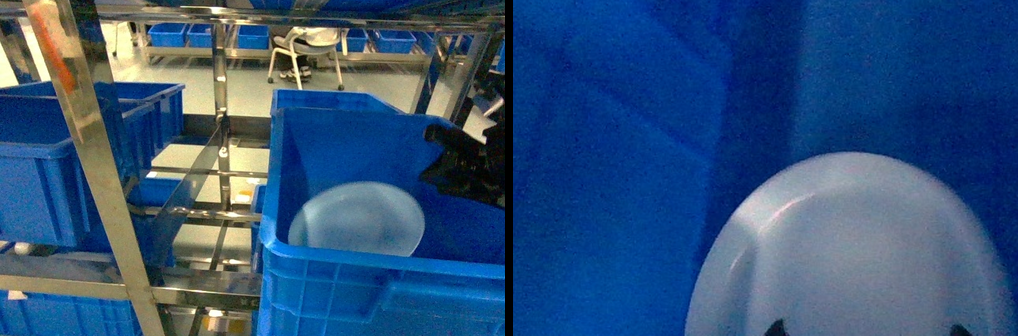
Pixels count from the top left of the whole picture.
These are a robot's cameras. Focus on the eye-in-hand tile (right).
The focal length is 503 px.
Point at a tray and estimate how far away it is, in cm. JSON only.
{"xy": [848, 250], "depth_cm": 28.2}
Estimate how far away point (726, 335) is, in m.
0.297
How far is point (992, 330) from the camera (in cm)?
22.9
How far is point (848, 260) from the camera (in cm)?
28.1
